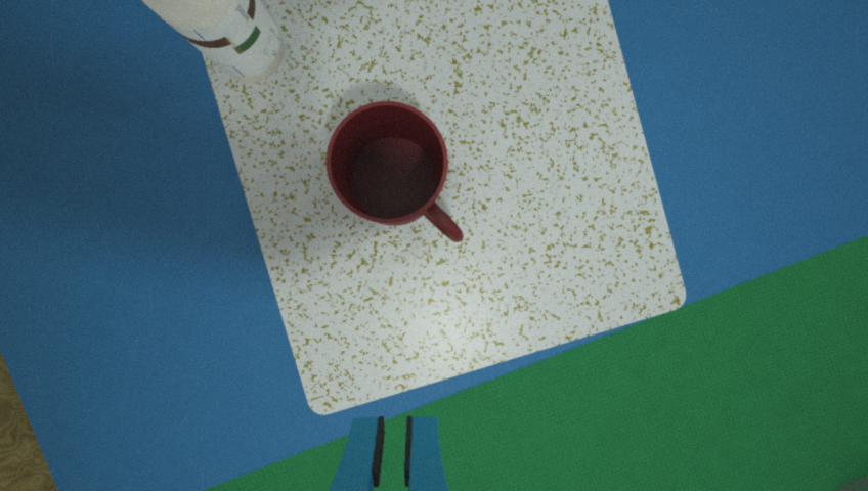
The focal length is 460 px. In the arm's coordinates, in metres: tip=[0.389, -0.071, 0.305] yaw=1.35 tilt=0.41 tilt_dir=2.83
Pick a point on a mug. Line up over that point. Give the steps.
Mug: at (390, 166)
Where the gripper would land: (407, 290)
Offset right in the picture: about -0.013 m
Offset up in the picture: about 0.115 m
Picture right, in the arm's axes = (cos(yaw), sin(yaw)) = (cos(1.35), sin(1.35)) = (0.219, 0.976)
Picture up, in the arm's axes = (-sin(yaw), cos(yaw)) = (-0.976, 0.219)
Move = offset right * picture right + offset up * picture up = -0.013 * (0.219, 0.976) + 0.115 * (-0.976, 0.219) = (-0.115, 0.012) m
New position = tip + move = (0.389, -0.071) + (-0.115, 0.012) = (0.274, -0.059) m
Distance to move = sqrt((-0.115)^2 + 0.012^2) = 0.116 m
Lined up already (within 0.02 m)? 0.116 >= 0.02, so no
